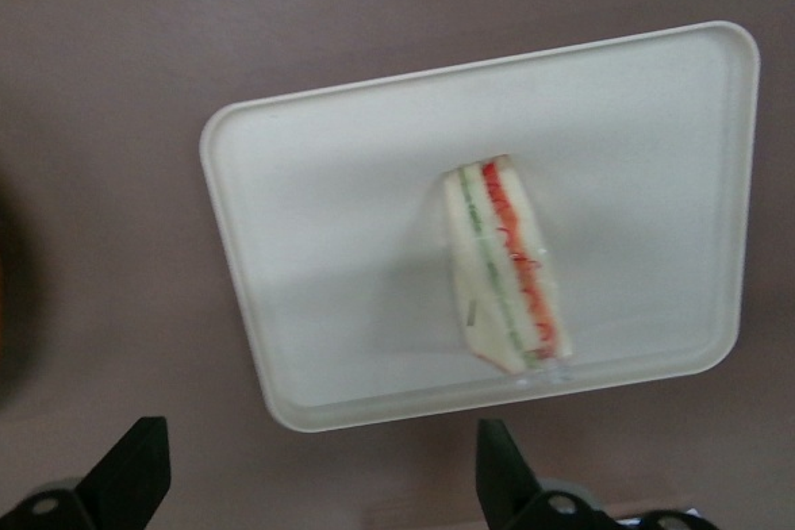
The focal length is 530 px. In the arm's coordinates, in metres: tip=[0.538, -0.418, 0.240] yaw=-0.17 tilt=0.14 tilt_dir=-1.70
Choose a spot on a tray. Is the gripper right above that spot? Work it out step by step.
Tray: at (322, 237)
Spot straight below the gripper: (345, 231)
Error right in the image ≈ -0.018 m
Error up in the image ≈ -0.004 m
Image right, in the arm's axes = (cos(yaw), sin(yaw)) = (cos(-0.17), sin(-0.17)) = (0.986, -0.169)
Image up, in the arm's axes = (-sin(yaw), cos(yaw)) = (0.169, 0.986)
Move = error right * image right + error up * image up = -0.018 * (0.986, -0.169) + (-0.004) * (0.169, 0.986) = (-0.018, -0.001) m
Goal = tip + move = (0.538, -0.418) + (-0.018, -0.001) = (0.520, -0.419) m
Length of the move = sqrt((-0.018)^2 + (-0.001)^2) = 0.018 m
Lined up (within 0.02 m)? 0.018 < 0.02, so yes
